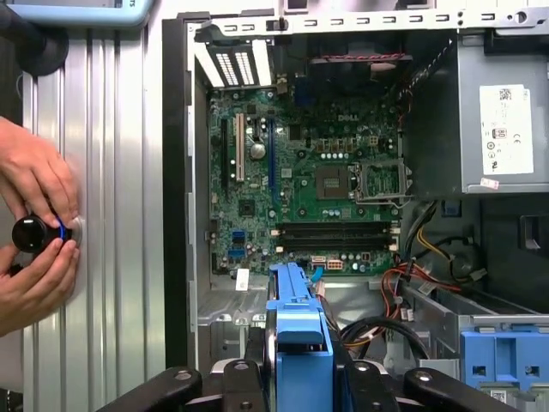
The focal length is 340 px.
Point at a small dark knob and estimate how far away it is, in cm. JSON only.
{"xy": [33, 235], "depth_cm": 42.4}
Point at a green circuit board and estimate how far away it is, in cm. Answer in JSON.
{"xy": [294, 178], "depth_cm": 44.2}
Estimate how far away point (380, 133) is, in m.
0.438
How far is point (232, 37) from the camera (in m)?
0.293
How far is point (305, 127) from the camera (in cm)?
44.2
